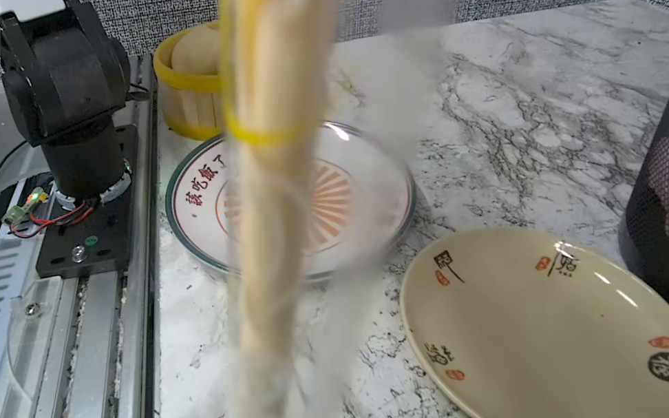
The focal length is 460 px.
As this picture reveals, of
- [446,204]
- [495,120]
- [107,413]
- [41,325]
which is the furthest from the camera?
[495,120]

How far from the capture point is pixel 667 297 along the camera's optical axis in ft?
1.095

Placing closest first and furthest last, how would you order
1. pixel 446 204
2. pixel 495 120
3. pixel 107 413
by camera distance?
1. pixel 107 413
2. pixel 446 204
3. pixel 495 120

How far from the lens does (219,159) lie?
0.432 meters

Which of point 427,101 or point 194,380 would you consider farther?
point 427,101

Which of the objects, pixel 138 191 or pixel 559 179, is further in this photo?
pixel 559 179

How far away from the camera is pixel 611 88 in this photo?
1.895ft

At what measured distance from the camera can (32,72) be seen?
284 mm

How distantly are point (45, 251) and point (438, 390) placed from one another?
302mm

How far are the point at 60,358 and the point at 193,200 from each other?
0.519 feet

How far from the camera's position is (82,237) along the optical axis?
351mm

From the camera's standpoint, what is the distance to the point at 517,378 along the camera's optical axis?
29.0cm

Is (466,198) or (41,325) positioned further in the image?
(466,198)

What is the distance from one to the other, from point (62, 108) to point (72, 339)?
0.155 meters

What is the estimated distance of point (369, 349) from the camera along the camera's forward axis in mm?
302

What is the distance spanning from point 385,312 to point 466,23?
550 millimetres

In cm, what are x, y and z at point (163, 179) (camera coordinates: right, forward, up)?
(-17.0, 43.3, 2.8)

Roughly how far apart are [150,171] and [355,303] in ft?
0.825

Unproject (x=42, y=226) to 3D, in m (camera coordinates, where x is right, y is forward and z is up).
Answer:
(-0.251, 0.358, -0.015)

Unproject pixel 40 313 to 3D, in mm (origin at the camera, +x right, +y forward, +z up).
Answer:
(-212, 302, -71)

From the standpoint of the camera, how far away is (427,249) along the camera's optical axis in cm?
34.4

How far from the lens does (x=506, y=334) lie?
12.33 inches

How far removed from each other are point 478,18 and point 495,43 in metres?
0.164
